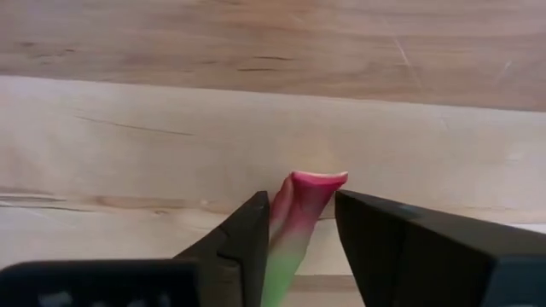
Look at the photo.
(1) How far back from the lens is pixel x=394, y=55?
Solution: 3.4in
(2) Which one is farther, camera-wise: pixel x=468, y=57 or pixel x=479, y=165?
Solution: pixel x=479, y=165
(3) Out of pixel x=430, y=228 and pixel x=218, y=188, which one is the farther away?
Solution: pixel x=218, y=188
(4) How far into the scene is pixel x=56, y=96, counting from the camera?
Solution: 3.4in
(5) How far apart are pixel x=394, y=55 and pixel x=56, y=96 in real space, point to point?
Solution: 4.2in
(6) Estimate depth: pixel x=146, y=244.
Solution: 4.7in
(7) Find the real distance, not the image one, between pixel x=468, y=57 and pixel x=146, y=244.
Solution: 5.6in
